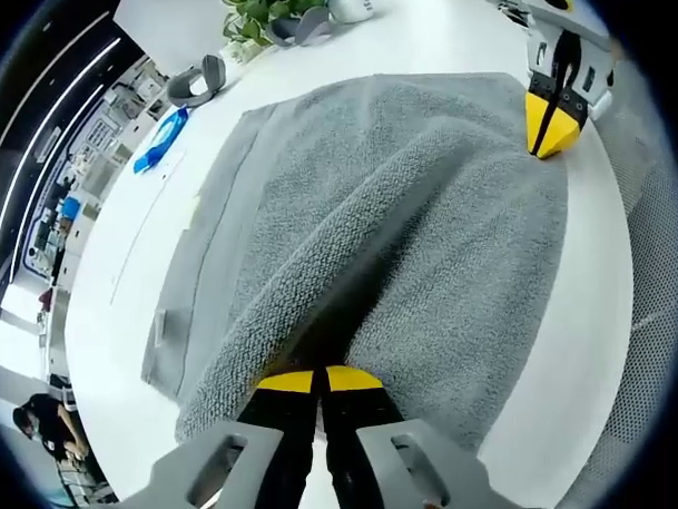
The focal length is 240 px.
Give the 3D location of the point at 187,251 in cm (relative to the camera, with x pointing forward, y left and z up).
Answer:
(19.2, 14.4, 0.4)

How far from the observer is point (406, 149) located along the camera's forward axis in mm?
138

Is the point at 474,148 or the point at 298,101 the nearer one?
the point at 474,148

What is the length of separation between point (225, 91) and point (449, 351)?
0.57 meters

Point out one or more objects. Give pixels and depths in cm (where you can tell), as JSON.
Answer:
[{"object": "grey terry towel", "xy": [426, 209], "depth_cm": 13.0}, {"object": "white table", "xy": [126, 311]}, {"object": "green plant", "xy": [265, 9]}]

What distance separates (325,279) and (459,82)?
0.784ft

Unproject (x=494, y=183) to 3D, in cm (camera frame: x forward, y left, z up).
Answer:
(12.3, -10.1, 4.6)

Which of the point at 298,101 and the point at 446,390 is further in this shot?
the point at 298,101

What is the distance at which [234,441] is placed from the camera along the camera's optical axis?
0.05 meters

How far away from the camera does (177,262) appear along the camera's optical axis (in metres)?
0.19

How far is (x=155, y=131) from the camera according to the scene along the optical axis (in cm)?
53.6

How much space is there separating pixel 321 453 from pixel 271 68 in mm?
558

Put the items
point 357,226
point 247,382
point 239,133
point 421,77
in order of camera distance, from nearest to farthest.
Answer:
point 247,382 → point 357,226 → point 421,77 → point 239,133

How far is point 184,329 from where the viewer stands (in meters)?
0.16

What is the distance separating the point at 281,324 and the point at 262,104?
309 mm

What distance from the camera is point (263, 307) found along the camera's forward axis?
0.10m

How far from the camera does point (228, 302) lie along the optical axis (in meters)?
0.15

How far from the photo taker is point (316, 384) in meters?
0.09
